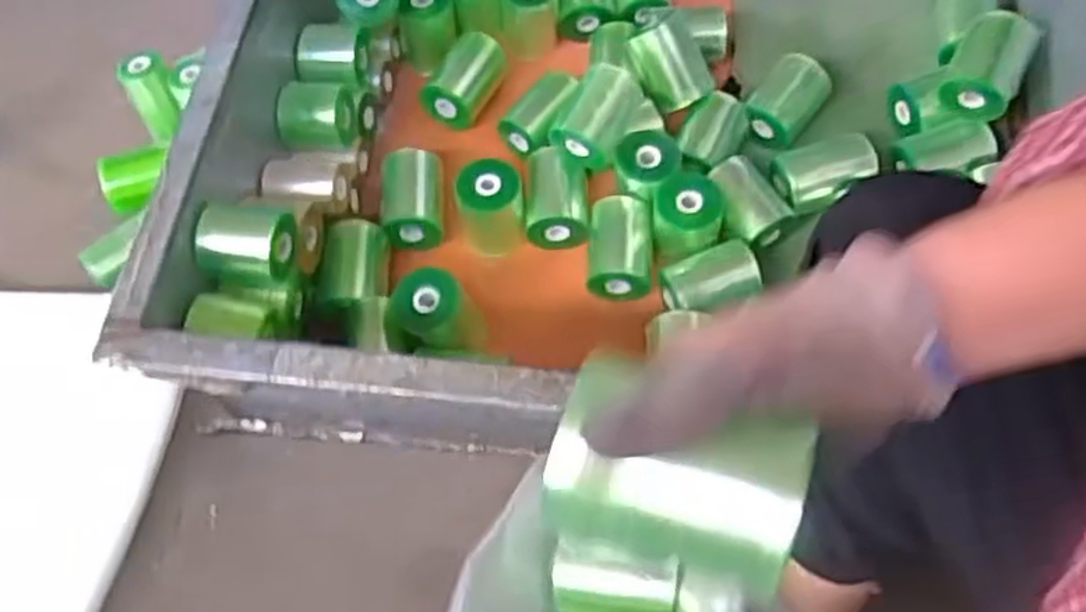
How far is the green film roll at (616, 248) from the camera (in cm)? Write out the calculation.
Opposite edges: (621, 195), (619, 300)
Real span ≈ 10.4 cm
Apparent span = √((621 − 619)² + (300 − 195)²) = 105 px
Focal length ≈ 910 px
Depth = focal length × real span / apparent span = 910 × 10.4 / 105 = 90.1 cm
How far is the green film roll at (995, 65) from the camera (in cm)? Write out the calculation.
Opposite edges: (1011, 11), (965, 116)
Real span ≈ 11.0 cm
Apparent span = √((1011 − 965)² + (116 − 11)²) = 115 px
Depth = focal length × real span / apparent span = 910 × 11.0 / 115 = 87.0 cm
